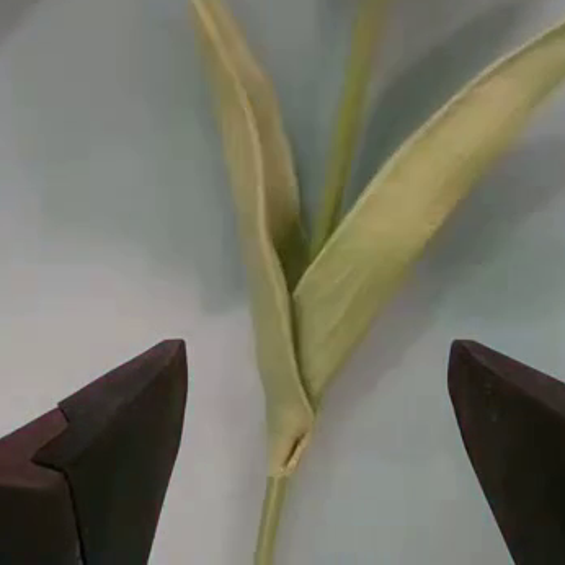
How far are the pincers' tips from the long green leaf at (420, 186), in mm? A rough figure will do. Return JSON.
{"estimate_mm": 41}
